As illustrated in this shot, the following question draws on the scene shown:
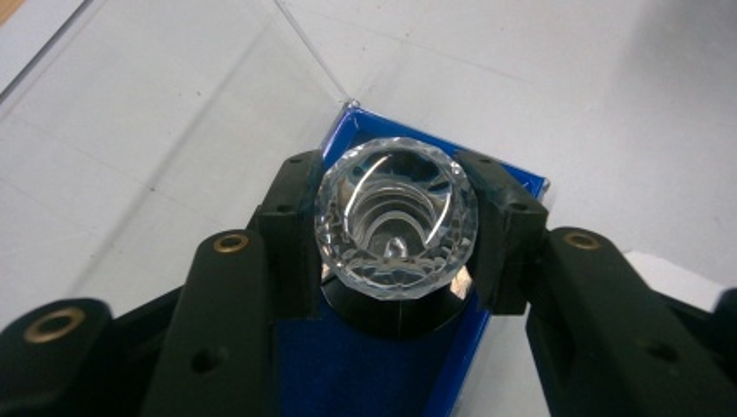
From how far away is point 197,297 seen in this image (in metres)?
0.063

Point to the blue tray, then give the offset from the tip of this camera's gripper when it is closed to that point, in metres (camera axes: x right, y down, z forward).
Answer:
[348, 365], offset (-0.012, 0.057, 0.019)

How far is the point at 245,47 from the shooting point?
7.68 inches

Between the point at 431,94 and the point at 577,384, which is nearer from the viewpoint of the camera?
the point at 577,384

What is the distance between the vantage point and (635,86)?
164 mm

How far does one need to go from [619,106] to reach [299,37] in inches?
6.06

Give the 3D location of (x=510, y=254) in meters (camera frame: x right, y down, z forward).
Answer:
(0.031, 0.010, 0.083)

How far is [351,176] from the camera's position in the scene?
0.102 metres

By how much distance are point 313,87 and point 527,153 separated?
0.103 metres

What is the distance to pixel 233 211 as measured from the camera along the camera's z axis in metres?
0.166

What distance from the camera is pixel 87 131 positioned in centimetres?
18.9

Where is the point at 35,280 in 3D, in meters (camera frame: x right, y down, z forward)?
(-0.147, 0.032, 0.165)

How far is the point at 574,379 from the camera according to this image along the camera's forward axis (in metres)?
0.063

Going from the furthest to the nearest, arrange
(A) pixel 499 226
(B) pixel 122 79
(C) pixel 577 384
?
(B) pixel 122 79 > (A) pixel 499 226 > (C) pixel 577 384

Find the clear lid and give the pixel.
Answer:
[306, 56]

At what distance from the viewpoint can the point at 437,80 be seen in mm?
176

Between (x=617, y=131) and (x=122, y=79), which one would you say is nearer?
(x=617, y=131)

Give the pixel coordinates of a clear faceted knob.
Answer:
(395, 228)

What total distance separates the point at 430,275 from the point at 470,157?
37 mm

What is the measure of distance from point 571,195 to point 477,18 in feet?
0.325
